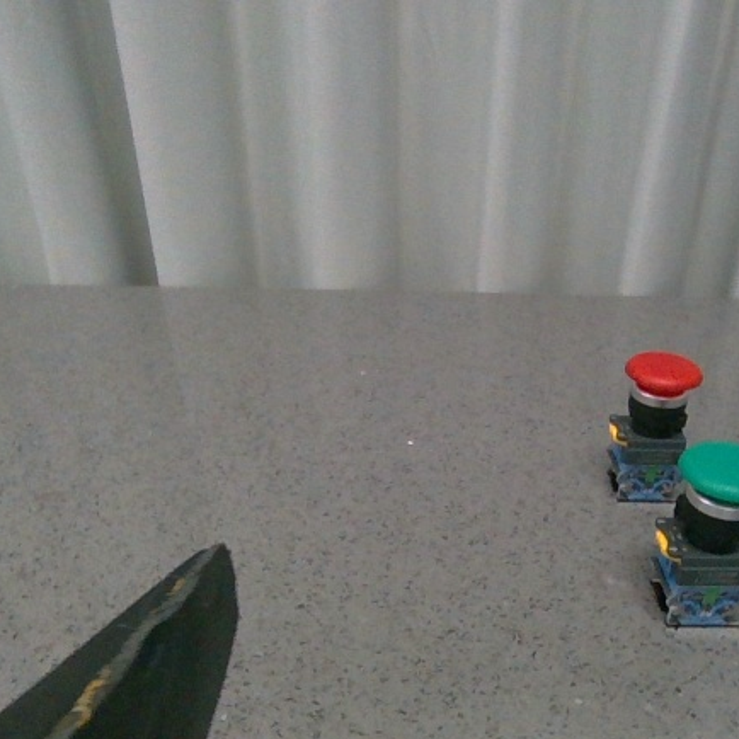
What lateral offset do the fingertips have to make up to be aligned with the red button near (659, 373) in cm? Answer in JSON. Positive means left.
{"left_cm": -10.4}
What direction, left or right, puts the gripper in line with the green button near (727, 472)? Answer in JSON.
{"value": "right"}
What is the depth value of the red button near (659, 373) in cm? Answer in JSON.
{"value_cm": 33.6}
Compute the distance along the gripper's forward axis from the finger tips to the green button near (727, 472). (Unit: cm) Answer in JSON.
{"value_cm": 13.7}
